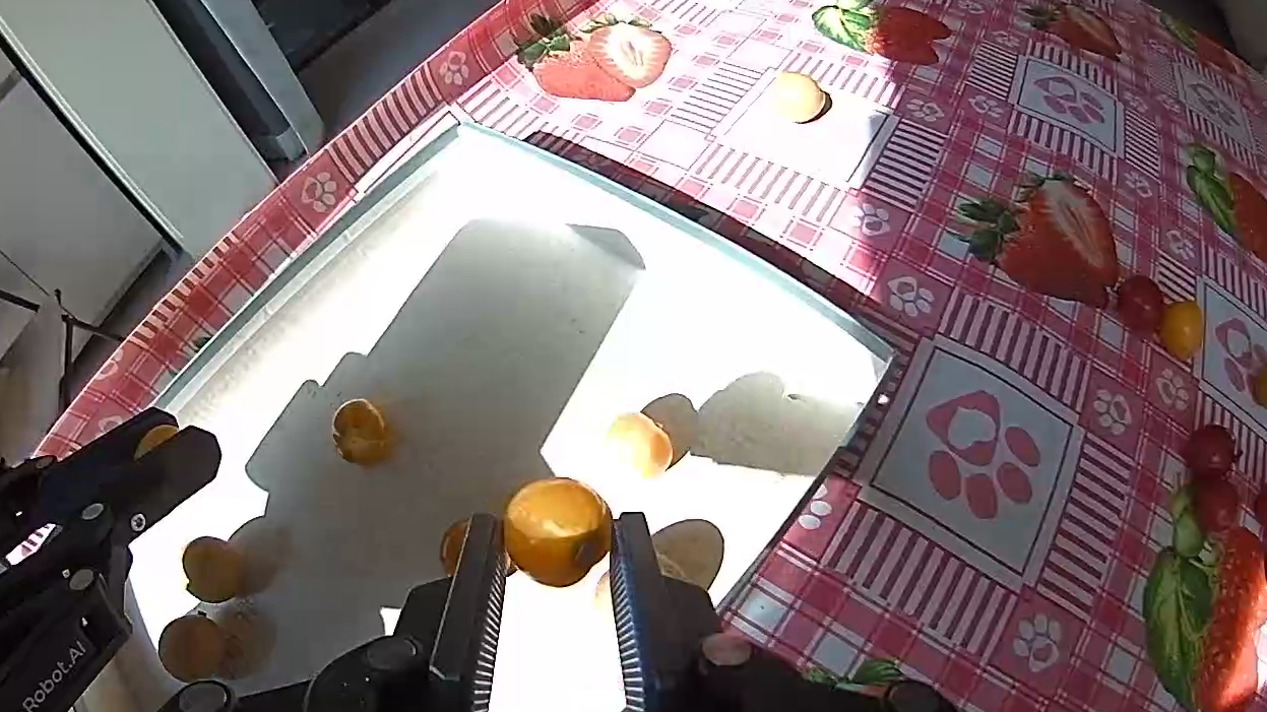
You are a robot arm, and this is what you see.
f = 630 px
Of the small orange fruit located at <560, 528> and the tan fruit located at <193, 643>, is the small orange fruit located at <560, 528> the one that isn't nearer the camera?
no
If the small orange fruit located at <560, 528> were mistakenly moved to exactly where the tan fruit located at <193, 643> is, would it shift to the left or right?
left
Seen from behind a backlit sign showing this photo, does the tan fruit located at <193, 643> appear to the left or right of the small orange fruit located at <560, 528>?
right
